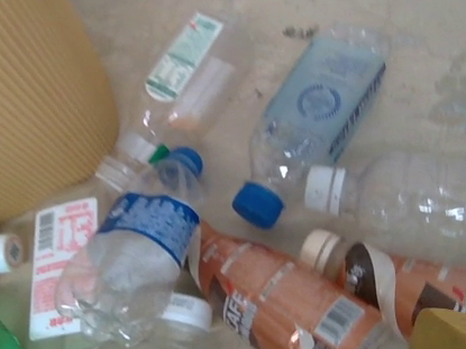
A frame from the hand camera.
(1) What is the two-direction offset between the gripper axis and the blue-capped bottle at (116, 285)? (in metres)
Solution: 0.040 m left, 0.087 m down
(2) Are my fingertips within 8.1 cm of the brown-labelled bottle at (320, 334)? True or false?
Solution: false
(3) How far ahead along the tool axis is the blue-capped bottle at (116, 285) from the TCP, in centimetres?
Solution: 11.2 cm
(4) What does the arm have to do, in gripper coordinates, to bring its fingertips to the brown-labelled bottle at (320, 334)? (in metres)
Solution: 0.065 m right, 0.102 m down, 0.093 m forward
